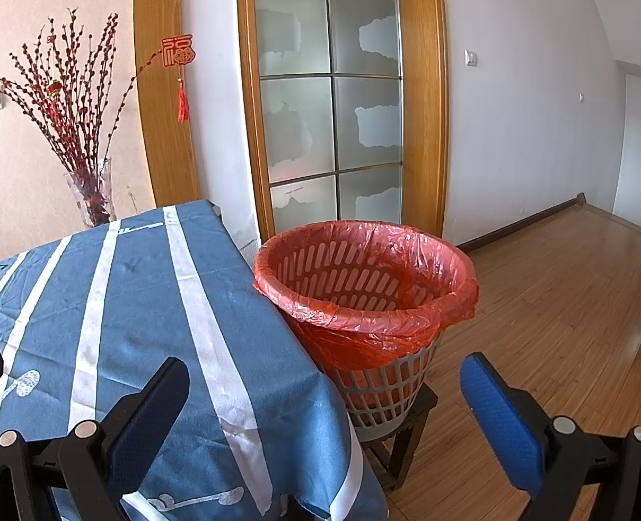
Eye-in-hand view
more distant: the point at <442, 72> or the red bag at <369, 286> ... The point at <442, 72>
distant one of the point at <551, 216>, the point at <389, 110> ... The point at <551, 216>
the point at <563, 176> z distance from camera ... 243 centimetres
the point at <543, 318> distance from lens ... 136 centimetres
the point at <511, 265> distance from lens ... 183 centimetres
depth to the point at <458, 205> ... 179 centimetres
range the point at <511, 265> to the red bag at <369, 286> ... 170 centimetres
